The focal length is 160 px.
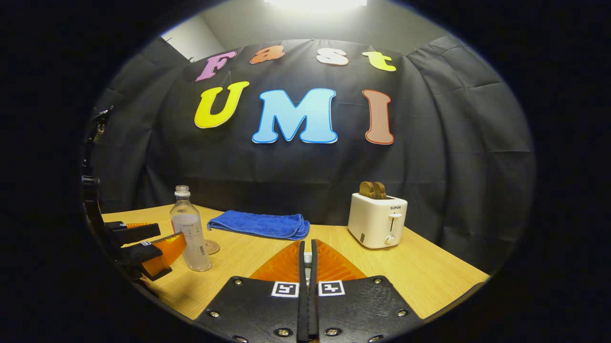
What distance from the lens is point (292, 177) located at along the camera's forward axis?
1.863 feet

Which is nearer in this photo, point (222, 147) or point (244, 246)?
point (244, 246)

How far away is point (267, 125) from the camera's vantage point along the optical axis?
56.8cm

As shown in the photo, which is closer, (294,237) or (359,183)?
(294,237)

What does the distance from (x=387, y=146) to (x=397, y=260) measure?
491 millimetres

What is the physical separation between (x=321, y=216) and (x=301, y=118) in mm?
444

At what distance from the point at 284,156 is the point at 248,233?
338mm

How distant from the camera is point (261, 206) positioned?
22.88 inches

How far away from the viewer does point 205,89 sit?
58.5 cm

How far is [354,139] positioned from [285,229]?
452 millimetres

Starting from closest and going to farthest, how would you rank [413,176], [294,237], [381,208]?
[381,208]
[294,237]
[413,176]

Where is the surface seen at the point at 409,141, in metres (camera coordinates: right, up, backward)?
(0.465, 0.175, -0.564)

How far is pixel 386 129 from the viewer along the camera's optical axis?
0.567 m

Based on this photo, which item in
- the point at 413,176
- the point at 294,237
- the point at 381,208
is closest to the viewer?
the point at 381,208

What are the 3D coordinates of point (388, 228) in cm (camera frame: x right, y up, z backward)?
(21.4, -15.9, -33.5)

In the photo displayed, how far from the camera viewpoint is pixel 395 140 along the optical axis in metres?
0.566

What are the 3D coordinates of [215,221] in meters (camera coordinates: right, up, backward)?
(-0.316, -0.181, -0.434)

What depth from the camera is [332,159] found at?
563mm

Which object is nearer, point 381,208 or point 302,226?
point 381,208

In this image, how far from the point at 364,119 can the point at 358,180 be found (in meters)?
0.291

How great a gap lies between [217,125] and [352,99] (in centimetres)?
61.1

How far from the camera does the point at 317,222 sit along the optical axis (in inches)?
22.60

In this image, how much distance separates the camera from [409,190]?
1.832 ft
